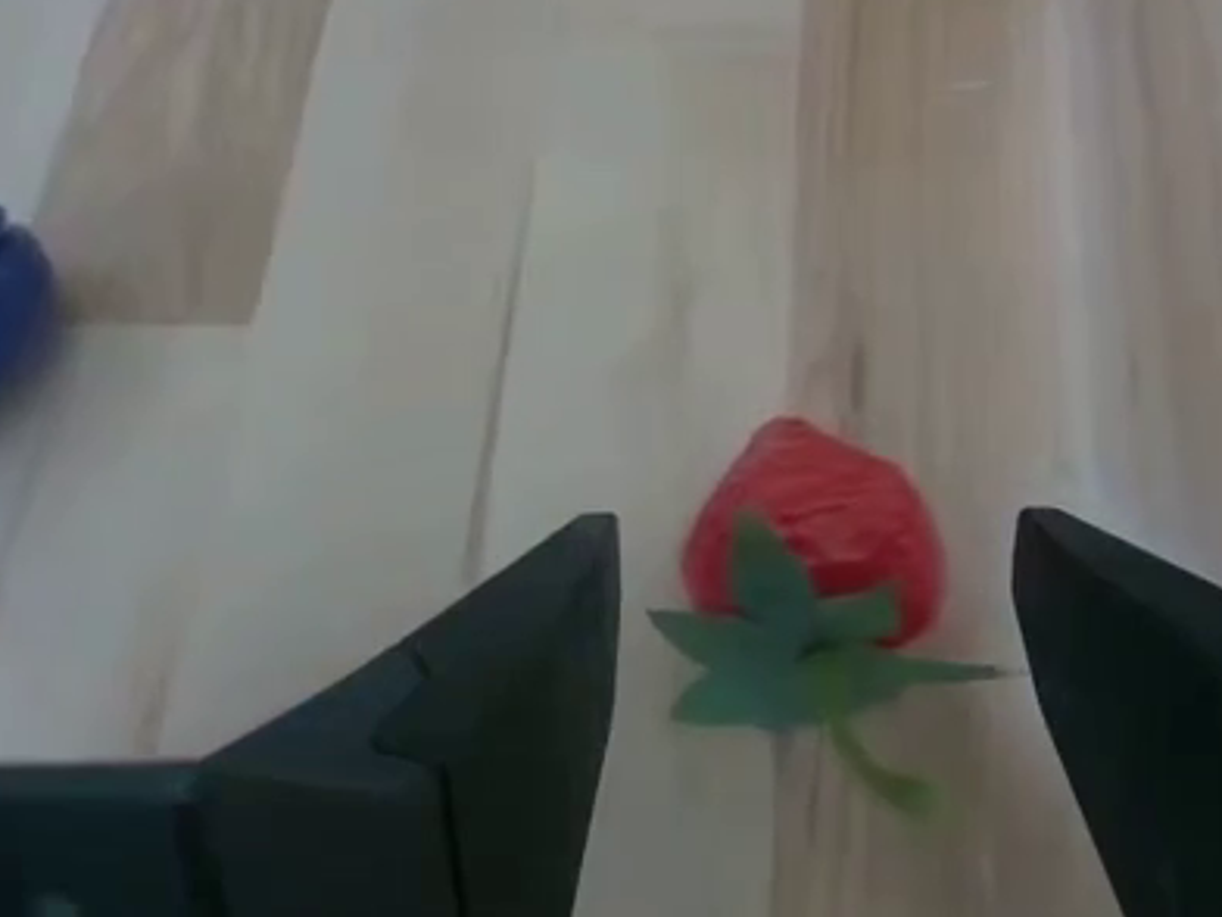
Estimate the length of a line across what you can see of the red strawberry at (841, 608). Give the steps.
True span ≈ 3.4 cm
Opposite edges: (785, 727), (904, 479)
Apparent span = √((904 - 785)² + (727 - 479)²) = 275 px
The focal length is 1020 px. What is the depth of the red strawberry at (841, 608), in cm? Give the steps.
Depth = focal length · true span / apparent span = 1020 · 3.4 / 275 = 12.6 cm
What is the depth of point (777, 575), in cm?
11.6
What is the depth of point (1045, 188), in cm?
16.1
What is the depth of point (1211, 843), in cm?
7.1
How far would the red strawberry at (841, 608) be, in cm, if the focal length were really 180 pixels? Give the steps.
Depth = focal length · true span / apparent span = 180 · 3.4 / 275 = 2.2 cm
